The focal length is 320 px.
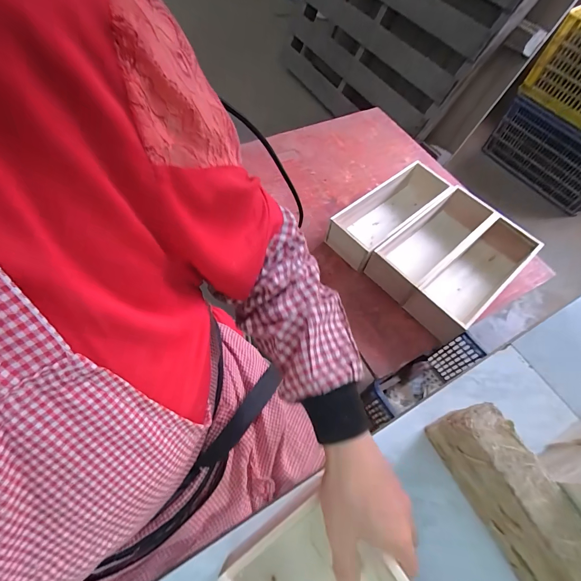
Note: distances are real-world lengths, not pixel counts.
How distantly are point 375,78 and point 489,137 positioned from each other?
2.211 feet

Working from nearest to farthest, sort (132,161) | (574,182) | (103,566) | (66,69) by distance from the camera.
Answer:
(66,69) < (132,161) < (103,566) < (574,182)

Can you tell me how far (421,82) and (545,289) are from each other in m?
0.978

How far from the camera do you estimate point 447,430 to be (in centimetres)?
35.8

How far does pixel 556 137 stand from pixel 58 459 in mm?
1789

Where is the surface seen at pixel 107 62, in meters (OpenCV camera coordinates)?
(-0.072, -0.090, 0.127)

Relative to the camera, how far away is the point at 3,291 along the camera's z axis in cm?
12.1

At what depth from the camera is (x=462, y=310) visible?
0.804m

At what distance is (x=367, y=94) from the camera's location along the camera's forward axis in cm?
156.6

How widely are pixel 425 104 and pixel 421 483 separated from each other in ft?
4.874

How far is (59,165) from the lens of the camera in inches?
5.00

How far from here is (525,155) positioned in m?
1.462

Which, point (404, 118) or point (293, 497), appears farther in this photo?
point (404, 118)

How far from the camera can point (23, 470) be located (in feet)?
0.479

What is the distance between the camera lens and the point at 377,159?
1.010 metres

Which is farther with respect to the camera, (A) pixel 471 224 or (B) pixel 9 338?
(A) pixel 471 224

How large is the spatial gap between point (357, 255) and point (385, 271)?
0.253ft

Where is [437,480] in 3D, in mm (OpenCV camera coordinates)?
(175, 226, 383)

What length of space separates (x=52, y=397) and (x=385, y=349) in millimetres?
652

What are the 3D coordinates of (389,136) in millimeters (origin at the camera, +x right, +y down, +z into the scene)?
(322, -500, 1046)

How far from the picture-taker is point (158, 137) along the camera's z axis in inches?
6.01

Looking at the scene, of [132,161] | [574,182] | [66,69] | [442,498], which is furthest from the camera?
[574,182]

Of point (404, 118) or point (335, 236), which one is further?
point (404, 118)
